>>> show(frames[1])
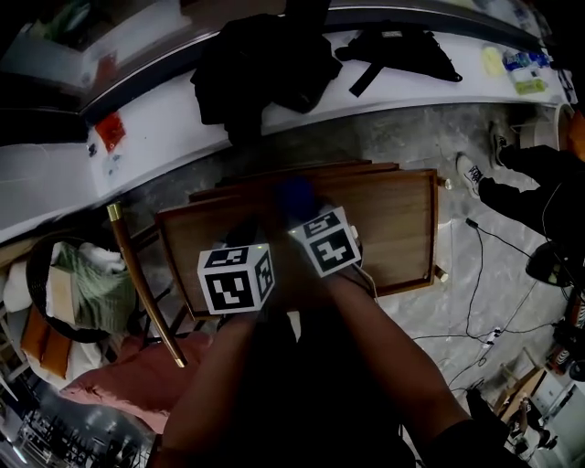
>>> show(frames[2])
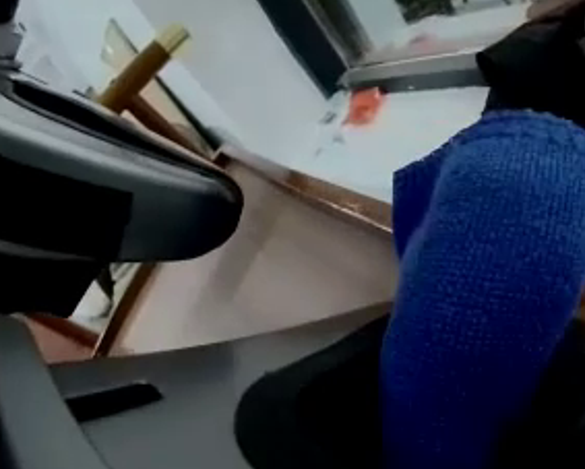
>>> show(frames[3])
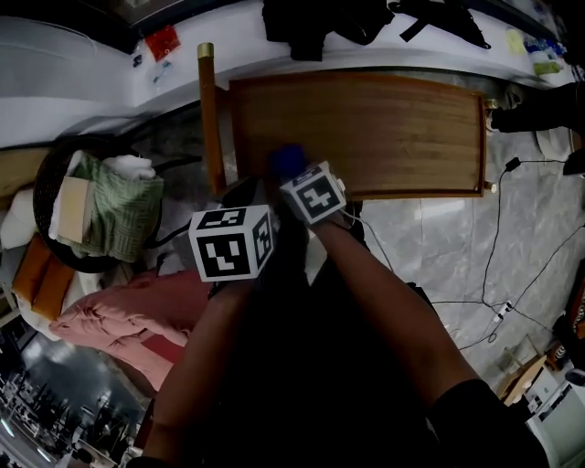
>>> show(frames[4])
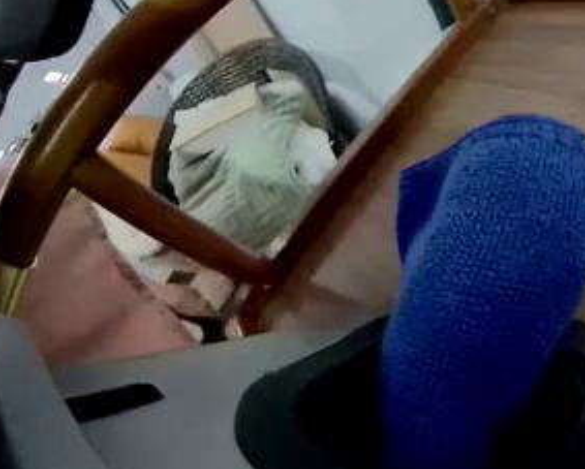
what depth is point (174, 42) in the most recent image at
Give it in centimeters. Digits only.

12.6

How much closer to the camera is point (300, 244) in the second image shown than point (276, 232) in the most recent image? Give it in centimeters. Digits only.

41.5

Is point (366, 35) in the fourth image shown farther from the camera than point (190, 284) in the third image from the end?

Yes.

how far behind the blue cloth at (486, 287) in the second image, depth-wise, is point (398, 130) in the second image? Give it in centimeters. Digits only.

56.7

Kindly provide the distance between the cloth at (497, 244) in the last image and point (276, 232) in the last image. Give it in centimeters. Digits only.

56.3

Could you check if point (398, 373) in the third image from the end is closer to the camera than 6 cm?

No.

